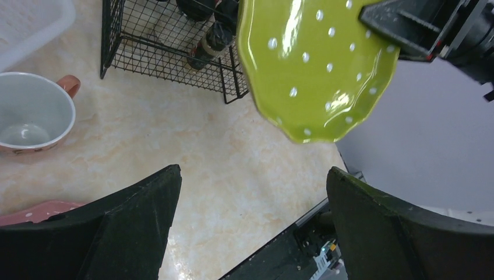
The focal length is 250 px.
Horizontally, the pink mug is offset from the gripper to the left.
Looking through the camera, the green plate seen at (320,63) is about 0.23 metres away.
The left/right displacement of the green plate relative to the tool tip is 0.06 metres to the right.
For alignment with the white basket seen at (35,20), the direction of travel is left.
The white basket lies at roughly 0.31 metres from the camera.
